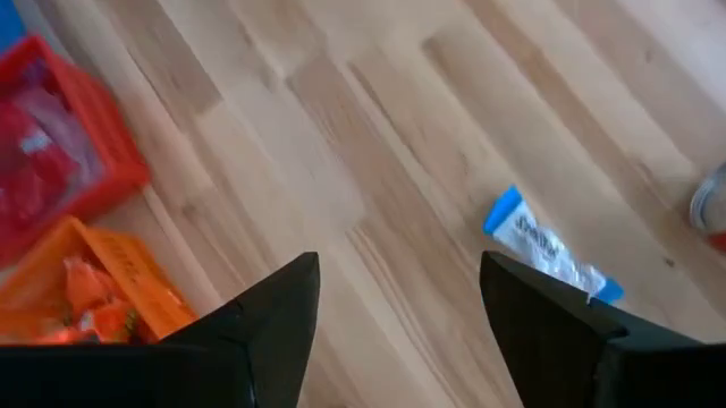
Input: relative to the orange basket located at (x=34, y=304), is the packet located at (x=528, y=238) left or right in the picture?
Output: Right.
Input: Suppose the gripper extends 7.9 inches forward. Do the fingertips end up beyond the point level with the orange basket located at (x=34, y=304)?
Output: Yep.
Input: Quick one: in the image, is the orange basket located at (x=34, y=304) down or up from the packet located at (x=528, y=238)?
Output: Down.
